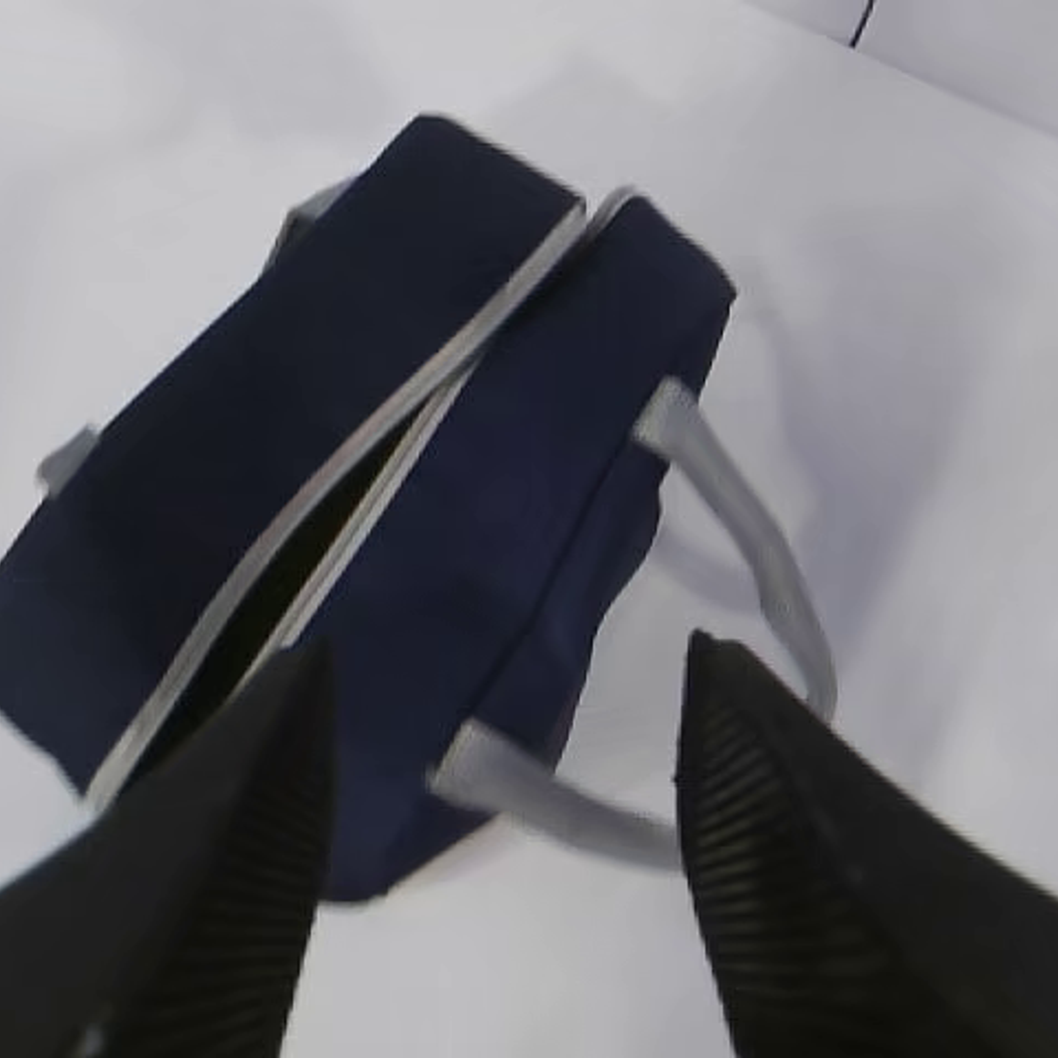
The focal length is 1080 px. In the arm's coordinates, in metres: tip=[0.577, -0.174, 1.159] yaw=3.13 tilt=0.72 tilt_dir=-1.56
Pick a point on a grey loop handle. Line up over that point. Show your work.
Grey loop handle: at (488, 772)
Spot straight below the gripper: (503, 768)
Error right in the picture ≈ -0.004 m
Error up in the picture ≈ -0.001 m
Picture right, in the arm's axes = (cos(yaw), sin(yaw)) = (cos(3.13), sin(3.13)) = (-1.000, 0.012)
Picture up, in the arm's axes = (-sin(yaw), cos(yaw)) = (-0.012, -1.000)
Move = error right · picture right + error up · picture up = -0.004 · (-1.000, 0.012) + (-0.001) · (-0.012, -1.000) = (0.004, 0.001) m
New position = tip + move = (0.577, -0.174) + (0.004, 0.001) = (0.581, -0.173) m
Distance to move = √(0.004² + 0.001²) = 0.004 m
Lined up before the move (within 0.02 m)? 0.004 < 0.02, so yes
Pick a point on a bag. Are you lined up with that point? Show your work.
Bag: at (400, 461)
Spot straight below the gripper: (503, 768)
Error right in the picture ≈ -0.026 m
Error up in the picture ≈ 0.076 m
Picture right, in the arm's axes = (cos(yaw), sin(yaw)) = (cos(3.13), sin(3.13)) = (-1.000, 0.012)
Picture up, in the arm's axes = (-sin(yaw), cos(yaw)) = (-0.012, -1.000)
Move = error right · picture right + error up · picture up = -0.026 · (-1.000, 0.012) + 0.076 · (-0.012, -1.000) = (0.025, -0.076) m
New position = tip + move = (0.577, -0.174) + (0.025, -0.076) = (0.602, -0.250) m
Distance to move = √(0.025² + (-0.076)²) = 0.080 m
Lined up (within 0.02 m)? 0.080 ≥ 0.02, so no
